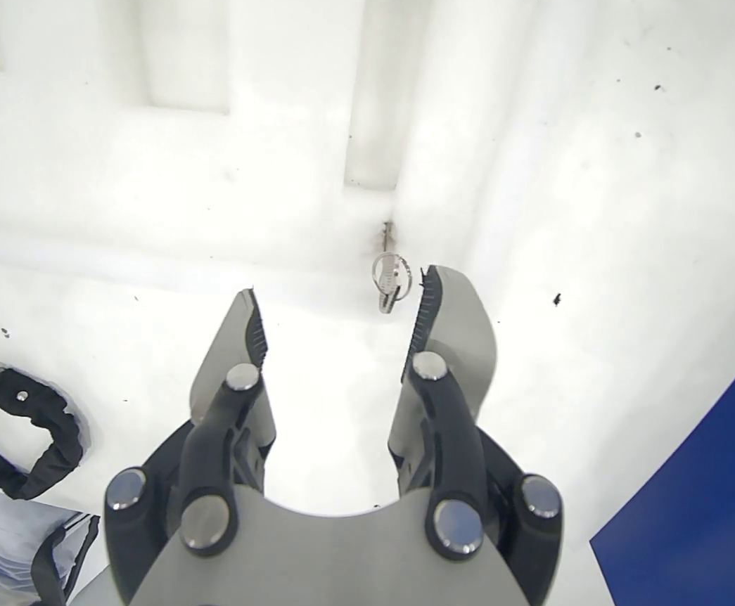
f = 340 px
viewer distance to the spot at pixel (346,441) = 27.9 cm
lens-to-spot at pixel (382,4) distance = 10.8 cm
camera depth of the spot at pixel (596,479) = 29.0 cm
depth reading for the spot at pixel (298,172) = 13.7 cm
measured distance the spot at pixel (529,543) to the spot at pixel (346,441) = 23.1 cm
the spot at pixel (683,180) distance from lens = 16.3 cm
